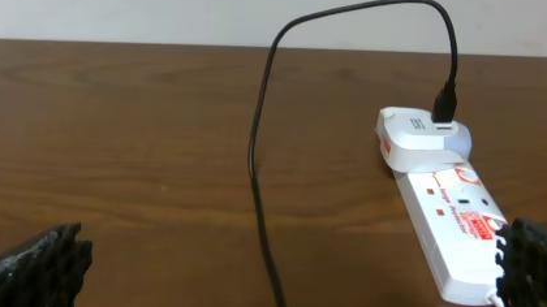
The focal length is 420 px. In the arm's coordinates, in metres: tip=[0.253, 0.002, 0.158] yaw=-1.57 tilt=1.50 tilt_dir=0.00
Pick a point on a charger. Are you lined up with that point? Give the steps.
Charger: pixel (422, 139)
Going straight down, the gripper lands: below the picture
Offset right in the picture ≈ 0.112 m
Offset up in the picture ≈ 0.217 m
Picture right, in the arm's axes = (cos(yaw), sin(yaw)) = (cos(-1.57), sin(-1.57)) = (0.001, -1.000)
Picture up, in the arm's axes = (-sin(yaw), cos(yaw)) = (1.000, 0.001)
Move = offset right * picture right + offset up * picture up = 0.112 * (0.001, -1.000) + 0.217 * (1.000, 0.001) = (0.217, -0.112) m
Target = tip + move = (0.253, 0.002) + (0.217, -0.112) = (0.470, -0.110) m
Distance to move = sqrt(0.217^2 + (-0.112)^2) = 0.244 m
Lined up (within 0.02 m)? 0.244 >= 0.02, so no
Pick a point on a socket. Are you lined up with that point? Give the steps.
Socket: pixel (457, 228)
Going straight down, the gripper lands: below the picture
Offset right in the picture ≈ 0.124 m
Offset up in the picture ≈ 0.154 m
Picture right, in the arm's axes = (cos(yaw), sin(yaw)) = (cos(-1.57), sin(-1.57)) = (0.001, -1.000)
Picture up, in the arm's axes = (-sin(yaw), cos(yaw)) = (1.000, 0.001)
Move = offset right * picture right + offset up * picture up = 0.124 * (0.001, -1.000) + 0.154 * (1.000, 0.001) = (0.154, -0.124) m
Target = tip + move = (0.253, 0.002) + (0.154, -0.124) = (0.407, -0.122) m
Distance to move = sqrt(0.154^2 + (-0.124)^2) = 0.198 m
Lined up (within 0.02 m)? 0.198 >= 0.02, so no
